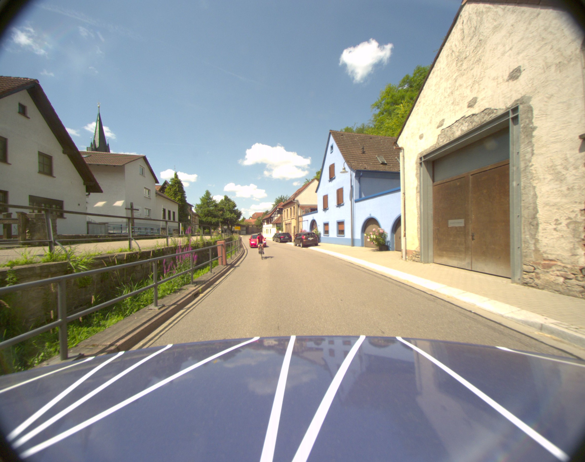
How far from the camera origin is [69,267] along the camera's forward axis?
3.55 metres

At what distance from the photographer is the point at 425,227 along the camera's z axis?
7915 mm

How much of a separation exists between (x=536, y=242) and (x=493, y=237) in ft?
4.21

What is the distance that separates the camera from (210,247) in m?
12.3

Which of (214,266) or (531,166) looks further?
(214,266)

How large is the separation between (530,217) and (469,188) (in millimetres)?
2158

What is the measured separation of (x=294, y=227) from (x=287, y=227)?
19.4 feet

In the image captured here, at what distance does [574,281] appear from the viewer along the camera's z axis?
386 cm

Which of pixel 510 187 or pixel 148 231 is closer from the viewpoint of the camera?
pixel 510 187

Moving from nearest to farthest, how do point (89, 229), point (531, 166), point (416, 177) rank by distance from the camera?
1. point (531, 166)
2. point (416, 177)
3. point (89, 229)

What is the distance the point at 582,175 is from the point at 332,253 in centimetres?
1099

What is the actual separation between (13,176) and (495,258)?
21.3 metres

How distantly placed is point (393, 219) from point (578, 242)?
8.79 metres

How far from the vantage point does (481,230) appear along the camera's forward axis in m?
6.09

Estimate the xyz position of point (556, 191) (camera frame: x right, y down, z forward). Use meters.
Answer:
(5.23, -0.83, 4.09)

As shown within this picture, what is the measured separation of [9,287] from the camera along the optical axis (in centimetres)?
283

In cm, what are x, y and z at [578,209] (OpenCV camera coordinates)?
(523, -44, 377)

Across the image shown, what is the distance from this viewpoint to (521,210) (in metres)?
4.69

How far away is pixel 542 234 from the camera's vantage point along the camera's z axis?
4.34m

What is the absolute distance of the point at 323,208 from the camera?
23445 millimetres

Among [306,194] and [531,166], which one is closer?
[531,166]

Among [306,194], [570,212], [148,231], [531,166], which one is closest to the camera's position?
[570,212]

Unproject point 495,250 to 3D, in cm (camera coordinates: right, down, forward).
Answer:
(562, 47, 570)
